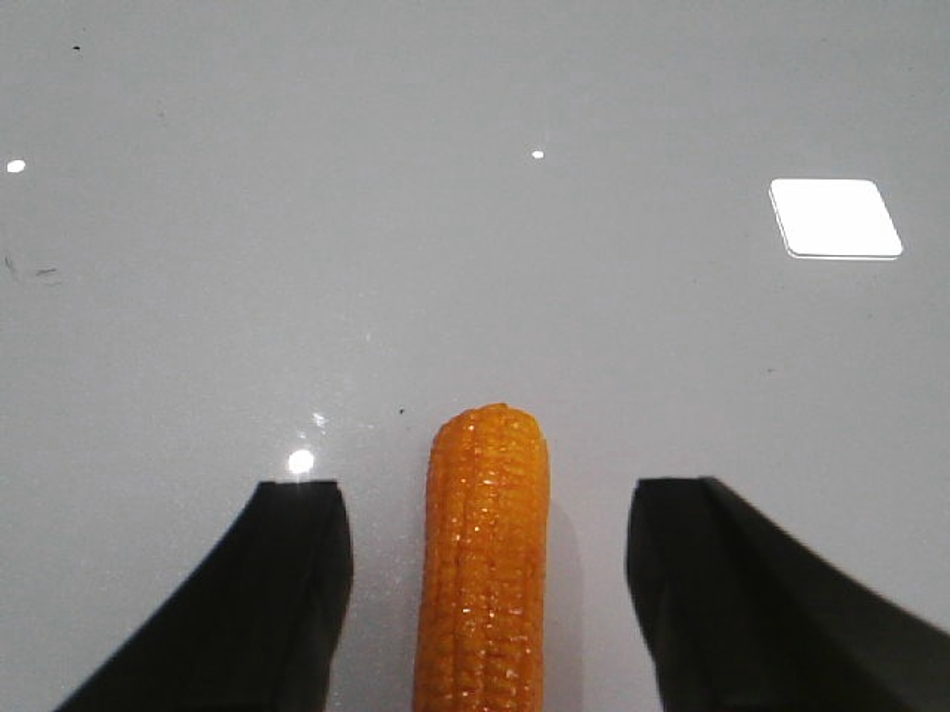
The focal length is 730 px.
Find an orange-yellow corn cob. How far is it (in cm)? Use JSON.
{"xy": [480, 663], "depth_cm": 21.1}
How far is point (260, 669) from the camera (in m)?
0.074
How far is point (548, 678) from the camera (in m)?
0.249
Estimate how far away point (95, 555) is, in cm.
27.6
